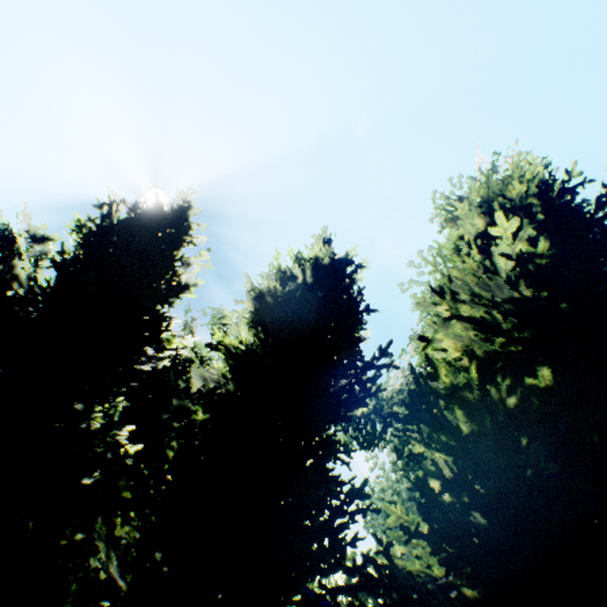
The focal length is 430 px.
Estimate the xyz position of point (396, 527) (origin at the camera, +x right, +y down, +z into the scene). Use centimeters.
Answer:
(521, 1258, 2311)

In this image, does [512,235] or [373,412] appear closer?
[512,235]

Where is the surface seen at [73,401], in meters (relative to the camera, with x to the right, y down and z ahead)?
(-4.56, 1.97, 8.72)

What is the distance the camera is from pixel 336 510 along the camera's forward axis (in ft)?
21.4

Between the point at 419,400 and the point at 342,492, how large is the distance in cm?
264

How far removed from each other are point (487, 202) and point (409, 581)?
8479 millimetres

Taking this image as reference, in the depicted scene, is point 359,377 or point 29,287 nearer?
point 359,377

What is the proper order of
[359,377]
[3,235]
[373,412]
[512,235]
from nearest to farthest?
[359,377], [512,235], [3,235], [373,412]

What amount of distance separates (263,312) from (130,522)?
4.87 meters

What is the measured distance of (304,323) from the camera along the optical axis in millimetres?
8983

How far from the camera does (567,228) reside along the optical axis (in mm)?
9223

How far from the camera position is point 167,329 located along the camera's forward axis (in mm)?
11104

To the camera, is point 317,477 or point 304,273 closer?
point 317,477

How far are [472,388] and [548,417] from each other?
4.09ft

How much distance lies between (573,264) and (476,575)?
5462mm

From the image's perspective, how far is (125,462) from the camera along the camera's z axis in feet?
23.8

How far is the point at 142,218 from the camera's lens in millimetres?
12333

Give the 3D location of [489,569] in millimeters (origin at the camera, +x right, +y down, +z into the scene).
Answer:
(2705, 3862, 5867)

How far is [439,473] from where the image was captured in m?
6.19

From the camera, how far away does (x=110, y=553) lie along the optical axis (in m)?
6.37

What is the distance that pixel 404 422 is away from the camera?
6.20 metres

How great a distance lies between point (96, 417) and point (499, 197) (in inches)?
449

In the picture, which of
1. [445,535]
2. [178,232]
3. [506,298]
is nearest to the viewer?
[445,535]
